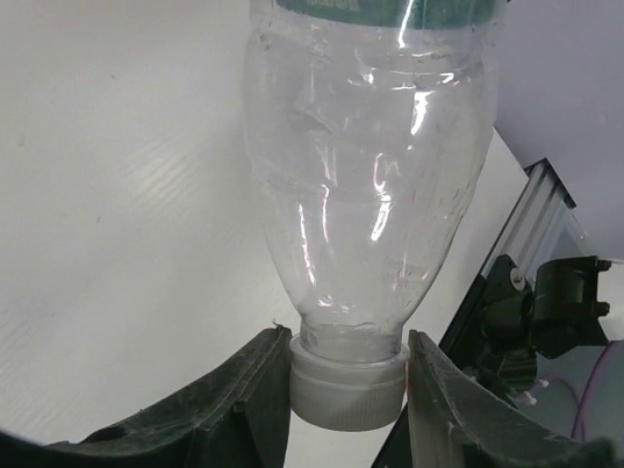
Determine whether the bottle @ <370, 86> is within 20 centimetres of the end-effector fingertips. Return JSON.
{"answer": true}
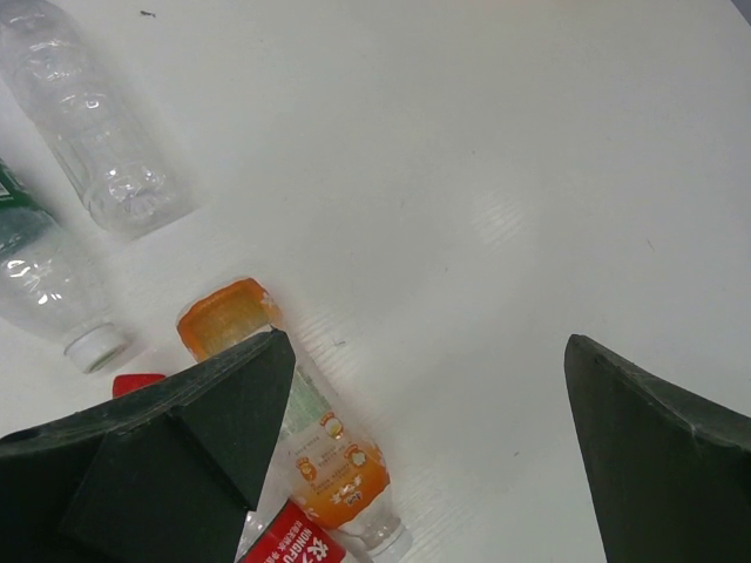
Determine whether the smooth red label @ <281, 540> is within 50 centimetres of the end-effector fingertips. Return JSON.
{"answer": true}
